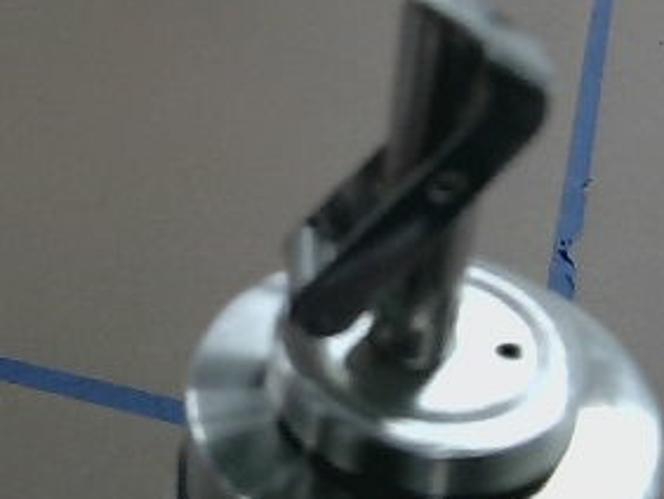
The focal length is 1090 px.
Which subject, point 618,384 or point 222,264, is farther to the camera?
point 222,264

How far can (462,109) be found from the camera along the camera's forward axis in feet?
0.305

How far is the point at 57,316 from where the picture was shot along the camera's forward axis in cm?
36.6

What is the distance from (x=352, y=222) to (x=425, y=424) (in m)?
0.021

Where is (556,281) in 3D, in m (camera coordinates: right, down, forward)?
(0.083, 0.012, 0.407)

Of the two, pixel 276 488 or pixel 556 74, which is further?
pixel 556 74

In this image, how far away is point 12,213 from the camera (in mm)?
409

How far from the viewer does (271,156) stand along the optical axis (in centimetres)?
45.7

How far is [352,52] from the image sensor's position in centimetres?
53.7

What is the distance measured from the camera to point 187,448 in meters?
0.116

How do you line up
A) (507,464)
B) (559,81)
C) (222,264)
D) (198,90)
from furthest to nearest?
(559,81) → (198,90) → (222,264) → (507,464)

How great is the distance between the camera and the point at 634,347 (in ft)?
1.252

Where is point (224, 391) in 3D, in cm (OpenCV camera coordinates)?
(-1.2, 1.5, 11.7)

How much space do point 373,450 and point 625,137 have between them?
41.4 cm

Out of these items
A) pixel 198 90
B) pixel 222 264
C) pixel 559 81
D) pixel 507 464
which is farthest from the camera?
pixel 559 81

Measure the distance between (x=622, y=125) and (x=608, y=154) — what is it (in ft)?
0.092

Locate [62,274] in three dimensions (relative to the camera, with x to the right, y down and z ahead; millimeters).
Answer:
(-96, 9, 384)

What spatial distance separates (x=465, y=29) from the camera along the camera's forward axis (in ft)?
0.295

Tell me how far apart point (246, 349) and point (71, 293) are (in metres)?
0.268

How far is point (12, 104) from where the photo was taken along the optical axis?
0.471 meters

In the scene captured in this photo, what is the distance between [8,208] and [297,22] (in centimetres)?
20.6

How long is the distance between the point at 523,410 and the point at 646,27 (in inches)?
20.28

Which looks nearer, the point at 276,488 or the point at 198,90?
the point at 276,488
